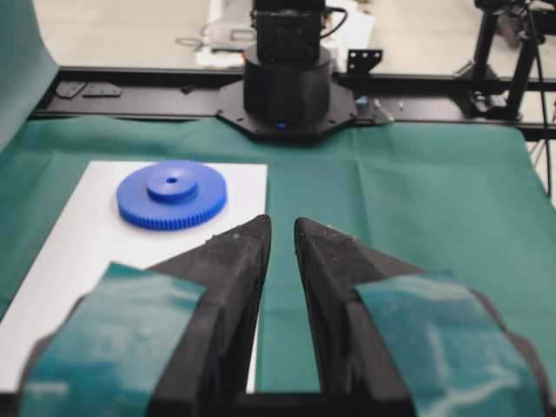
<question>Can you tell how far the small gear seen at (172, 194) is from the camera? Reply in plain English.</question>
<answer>Seen from the camera, the small gear seen at (172, 194) lies at a depth of 0.556 m.</answer>
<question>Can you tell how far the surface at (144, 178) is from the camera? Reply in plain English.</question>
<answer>Seen from the camera, the surface at (144, 178) lies at a depth of 0.597 m.</answer>
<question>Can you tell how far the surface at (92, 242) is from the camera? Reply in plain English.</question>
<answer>Seen from the camera, the surface at (92, 242) lies at a depth of 0.527 m.</answer>
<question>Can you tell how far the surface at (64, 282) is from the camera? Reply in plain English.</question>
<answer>Seen from the camera, the surface at (64, 282) lies at a depth of 0.481 m.</answer>
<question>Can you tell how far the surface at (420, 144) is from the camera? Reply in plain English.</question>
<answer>Seen from the camera, the surface at (420, 144) lies at a depth of 0.696 m.</answer>
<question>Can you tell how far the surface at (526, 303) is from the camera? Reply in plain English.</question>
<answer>Seen from the camera, the surface at (526, 303) lies at a depth of 0.470 m.</answer>
